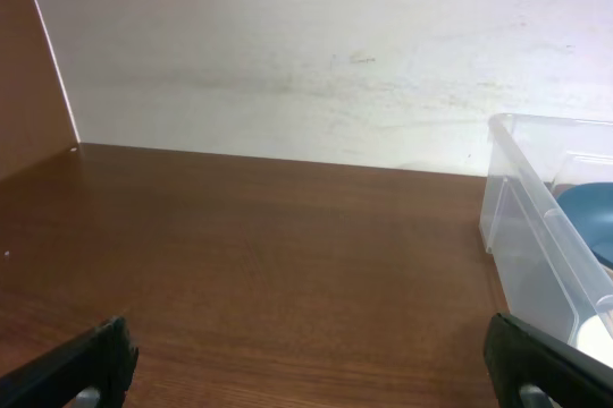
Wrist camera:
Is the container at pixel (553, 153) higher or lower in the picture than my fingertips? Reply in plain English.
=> The container at pixel (553, 153) is higher in the picture.
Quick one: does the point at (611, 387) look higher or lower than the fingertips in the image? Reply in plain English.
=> In the image, the point at (611, 387) appears lower than the fingertips.
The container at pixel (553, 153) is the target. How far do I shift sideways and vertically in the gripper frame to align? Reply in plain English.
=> The alignment correction needed for the container at pixel (553, 153) in the tool frame is 27.9 centimeters to the right and 6.1 centimeters down.
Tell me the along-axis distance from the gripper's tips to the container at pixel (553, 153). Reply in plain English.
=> The fingertips would draw level with the container at pixel (553, 153) after a forward move of 33.9 centimeters.
